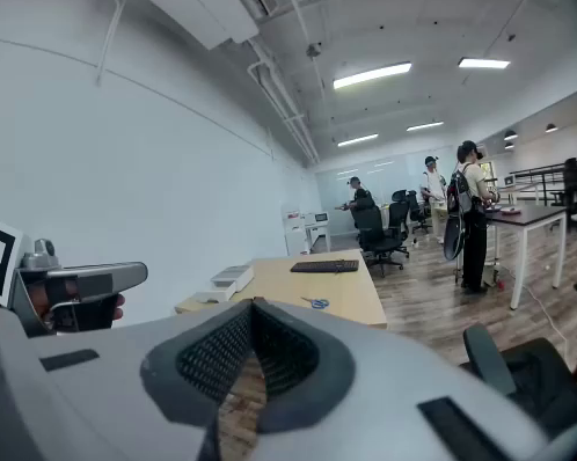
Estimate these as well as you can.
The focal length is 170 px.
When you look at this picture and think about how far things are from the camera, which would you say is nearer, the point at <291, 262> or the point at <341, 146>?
the point at <291, 262>

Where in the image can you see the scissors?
<316, 302>

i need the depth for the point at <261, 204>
208 cm

